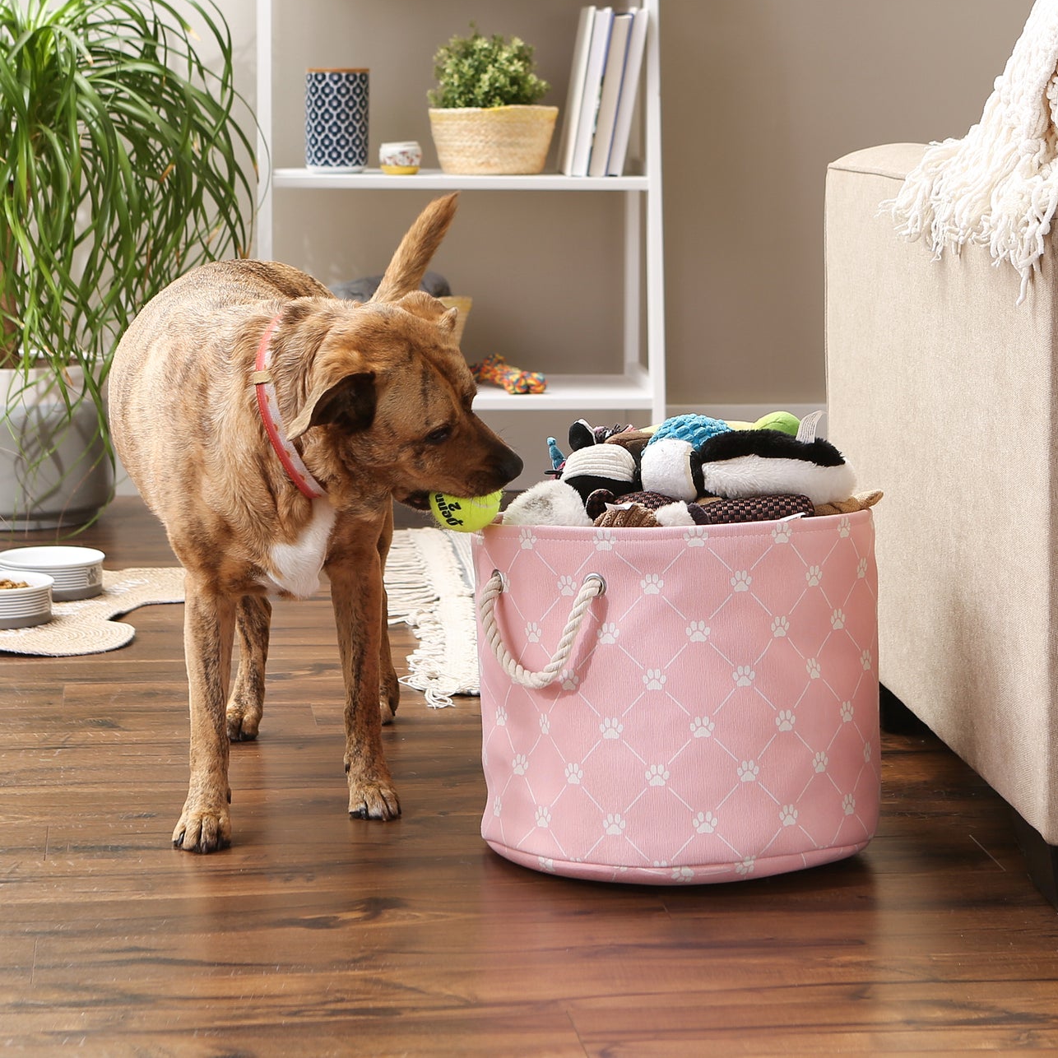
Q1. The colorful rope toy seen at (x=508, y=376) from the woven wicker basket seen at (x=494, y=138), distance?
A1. 0.36m.

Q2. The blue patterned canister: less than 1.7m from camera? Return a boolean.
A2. False

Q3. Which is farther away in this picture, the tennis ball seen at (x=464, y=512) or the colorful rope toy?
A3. The colorful rope toy.

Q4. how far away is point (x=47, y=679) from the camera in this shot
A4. 2.52m.

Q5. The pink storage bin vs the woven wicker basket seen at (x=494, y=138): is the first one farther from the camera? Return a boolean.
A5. False

